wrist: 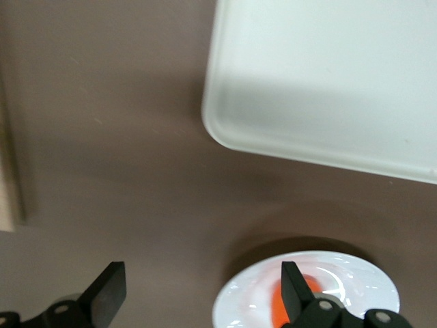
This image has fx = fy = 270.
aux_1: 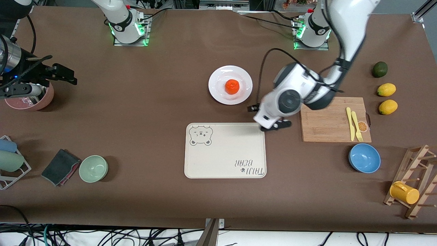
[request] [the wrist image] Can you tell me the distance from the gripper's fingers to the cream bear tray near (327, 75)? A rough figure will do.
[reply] 186 mm
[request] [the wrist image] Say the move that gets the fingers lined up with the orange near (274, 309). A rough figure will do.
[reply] 78 mm right, 130 mm down
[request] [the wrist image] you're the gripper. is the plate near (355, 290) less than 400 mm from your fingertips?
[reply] Yes
